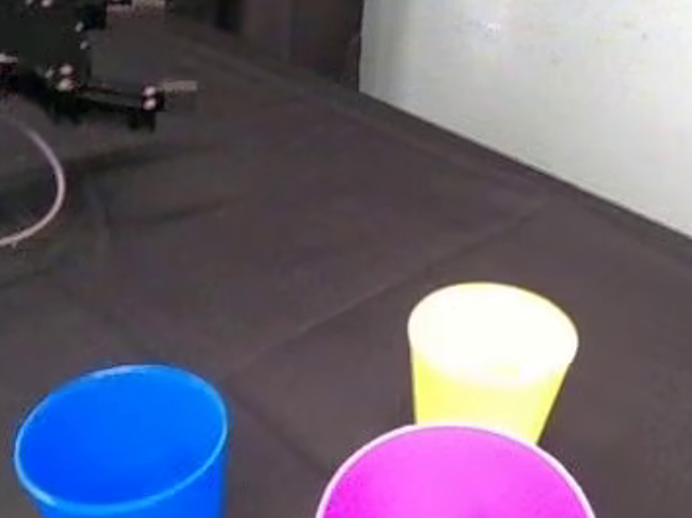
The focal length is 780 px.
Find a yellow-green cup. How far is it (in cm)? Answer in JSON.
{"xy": [493, 342], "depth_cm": 32.6}
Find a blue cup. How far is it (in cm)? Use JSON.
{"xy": [122, 450], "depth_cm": 27.9}
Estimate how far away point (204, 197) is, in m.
0.54
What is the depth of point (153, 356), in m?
0.40
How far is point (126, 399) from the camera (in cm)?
26.9
